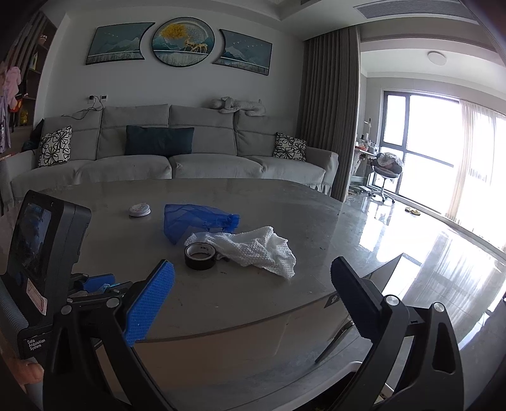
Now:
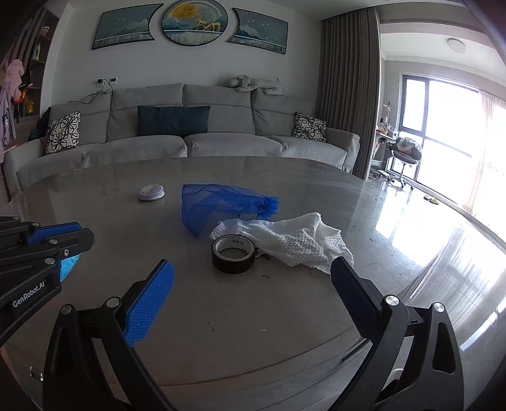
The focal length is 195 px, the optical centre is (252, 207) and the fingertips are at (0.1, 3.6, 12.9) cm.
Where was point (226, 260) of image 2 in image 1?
[193, 259]
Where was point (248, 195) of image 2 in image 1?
[216, 213]
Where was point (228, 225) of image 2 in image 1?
[198, 236]
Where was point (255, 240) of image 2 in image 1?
[216, 246]
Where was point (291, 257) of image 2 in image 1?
[243, 259]
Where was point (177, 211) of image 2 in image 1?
[160, 225]
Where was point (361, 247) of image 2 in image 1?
[310, 253]
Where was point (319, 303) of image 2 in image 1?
[262, 292]
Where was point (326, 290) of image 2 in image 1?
[270, 284]
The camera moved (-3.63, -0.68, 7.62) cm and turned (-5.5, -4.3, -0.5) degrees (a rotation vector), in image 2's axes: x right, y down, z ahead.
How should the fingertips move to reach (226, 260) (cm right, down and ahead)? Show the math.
Match in image 1: (193, 259)
Lens distortion: too large to triangulate
Depth ≈ 19.2 cm
Right of the camera ≈ -2.7 cm
Down from the camera ≈ 5.3 cm
From the fingertips = (right, down, depth) - fingertips = (-2.7, 5.3, 19.2) - (0.1, 3.6, 12.9) = (-2.8, 1.7, 6.3) cm
If I closed now, would that point be between the fingertips? no
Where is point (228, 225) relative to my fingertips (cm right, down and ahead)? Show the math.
Match in image 1: (198, 236)
Lens distortion: too large to triangulate
Depth ≈ 25.8 cm
Right of the camera = (x - centre x) * depth / focal length = (228 - 252) * 25.8 / 195 = -3.2 cm
Down from the camera = (y - centre y) * depth / focal length = (225 - 207) * 25.8 / 195 = 2.4 cm
From the fingertips = (right, down, depth) - fingertips = (-3.2, 2.4, 25.8) - (0.1, 3.6, 12.9) = (-3.3, -1.2, 12.9) cm
If I closed now, would that point be between the fingertips? no
